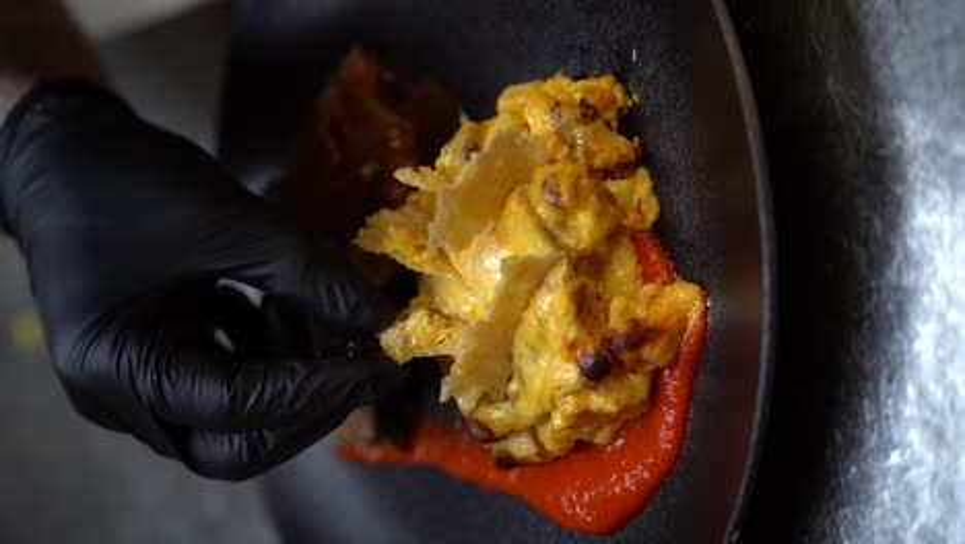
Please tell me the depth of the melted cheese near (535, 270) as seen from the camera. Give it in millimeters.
408 mm.
